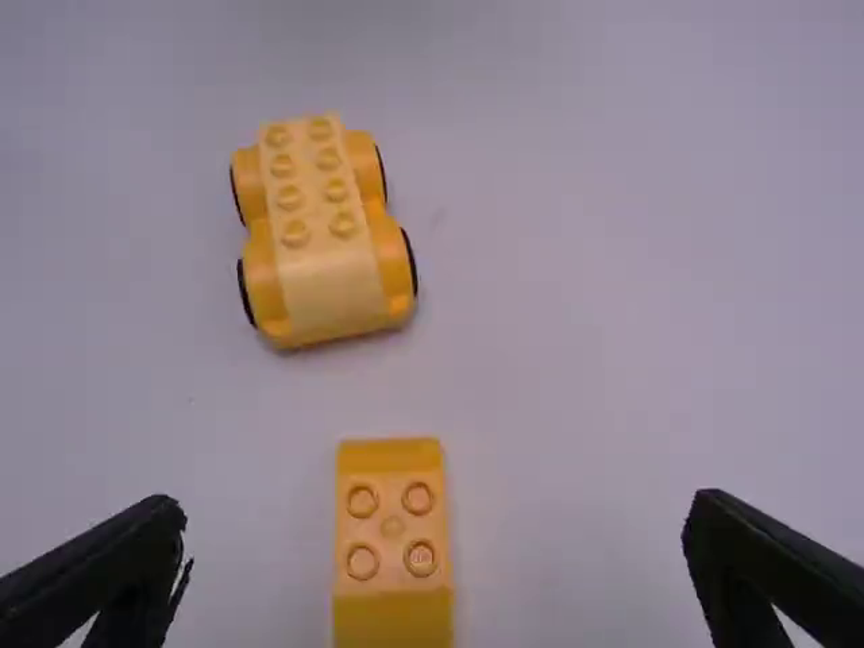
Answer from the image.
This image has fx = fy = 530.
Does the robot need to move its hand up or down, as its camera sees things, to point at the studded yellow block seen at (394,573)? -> down
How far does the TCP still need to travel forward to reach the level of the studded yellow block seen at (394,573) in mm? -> 26
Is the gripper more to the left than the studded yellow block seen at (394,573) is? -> No.
